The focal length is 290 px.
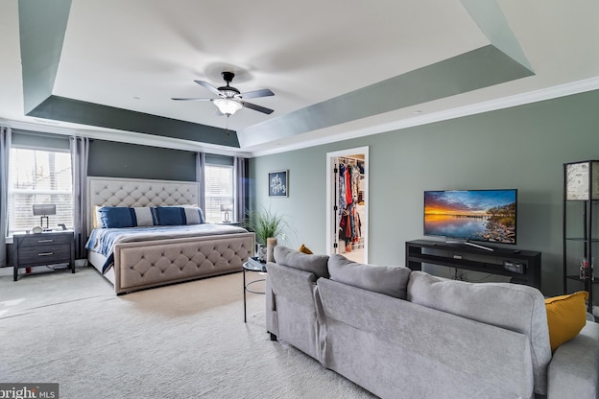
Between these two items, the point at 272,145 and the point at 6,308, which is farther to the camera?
the point at 272,145

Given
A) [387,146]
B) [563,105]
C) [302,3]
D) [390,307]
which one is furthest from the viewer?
[387,146]

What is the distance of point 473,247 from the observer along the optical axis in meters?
3.46

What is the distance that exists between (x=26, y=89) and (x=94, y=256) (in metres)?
2.67

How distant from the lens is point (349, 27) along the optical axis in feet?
7.97

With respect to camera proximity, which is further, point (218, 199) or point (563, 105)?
point (218, 199)

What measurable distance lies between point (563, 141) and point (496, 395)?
10.0 ft

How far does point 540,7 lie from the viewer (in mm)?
1898

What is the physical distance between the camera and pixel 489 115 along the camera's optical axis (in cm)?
363

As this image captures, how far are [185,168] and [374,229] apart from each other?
4.33 m

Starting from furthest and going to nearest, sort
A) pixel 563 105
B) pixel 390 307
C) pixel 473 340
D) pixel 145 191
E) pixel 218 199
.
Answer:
pixel 218 199 > pixel 145 191 > pixel 563 105 > pixel 390 307 > pixel 473 340

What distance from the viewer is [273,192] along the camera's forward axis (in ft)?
22.4

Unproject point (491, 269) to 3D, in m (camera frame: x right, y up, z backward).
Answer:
(2.12, -0.78, -3.25)

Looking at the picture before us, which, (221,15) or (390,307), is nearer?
(390,307)

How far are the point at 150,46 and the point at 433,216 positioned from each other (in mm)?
3762

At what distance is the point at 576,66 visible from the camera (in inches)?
105

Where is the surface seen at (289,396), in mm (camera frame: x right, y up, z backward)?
(-64, -1265, -1884)

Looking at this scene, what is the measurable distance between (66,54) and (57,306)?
2758 millimetres

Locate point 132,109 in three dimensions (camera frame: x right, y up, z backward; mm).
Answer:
(-2728, 1471, -4824)

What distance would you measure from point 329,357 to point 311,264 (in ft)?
2.16

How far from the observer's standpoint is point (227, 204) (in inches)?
286

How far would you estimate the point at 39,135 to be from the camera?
4.96 metres

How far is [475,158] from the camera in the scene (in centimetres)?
376
